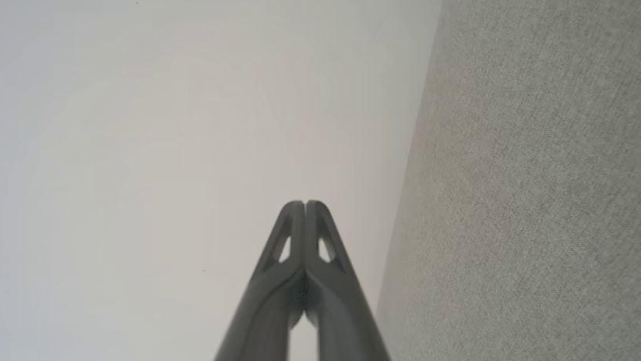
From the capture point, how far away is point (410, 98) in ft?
2.105

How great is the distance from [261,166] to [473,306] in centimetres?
48.9

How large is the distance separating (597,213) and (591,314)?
0.138 ft

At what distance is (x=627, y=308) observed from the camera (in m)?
0.145

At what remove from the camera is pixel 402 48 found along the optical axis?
603mm

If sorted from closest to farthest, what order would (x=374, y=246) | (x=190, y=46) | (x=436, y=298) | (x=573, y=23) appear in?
(x=573, y=23)
(x=436, y=298)
(x=190, y=46)
(x=374, y=246)

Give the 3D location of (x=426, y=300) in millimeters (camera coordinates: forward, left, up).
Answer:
(316, -85, -97)

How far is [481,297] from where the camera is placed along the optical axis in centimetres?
23.6

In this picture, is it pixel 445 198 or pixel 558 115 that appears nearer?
pixel 558 115

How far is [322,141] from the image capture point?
0.667 m

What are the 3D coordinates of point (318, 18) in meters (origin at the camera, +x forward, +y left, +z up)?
(0.570, 0.004, 0.243)

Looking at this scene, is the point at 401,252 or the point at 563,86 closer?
the point at 563,86

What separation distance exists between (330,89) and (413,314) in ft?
1.287

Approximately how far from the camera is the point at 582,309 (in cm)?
16.5

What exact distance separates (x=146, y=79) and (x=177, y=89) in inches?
1.93

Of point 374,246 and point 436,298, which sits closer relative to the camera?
point 436,298

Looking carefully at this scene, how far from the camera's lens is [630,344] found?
0.144 metres

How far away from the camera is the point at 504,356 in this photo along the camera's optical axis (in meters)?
0.215

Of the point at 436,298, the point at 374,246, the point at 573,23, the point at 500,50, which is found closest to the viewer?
the point at 573,23

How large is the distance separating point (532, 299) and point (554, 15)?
135mm

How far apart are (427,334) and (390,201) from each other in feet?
1.389

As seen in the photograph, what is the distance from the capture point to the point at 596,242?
157mm

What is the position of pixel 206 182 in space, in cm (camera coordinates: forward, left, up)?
(68.0, 20.6, -0.3)
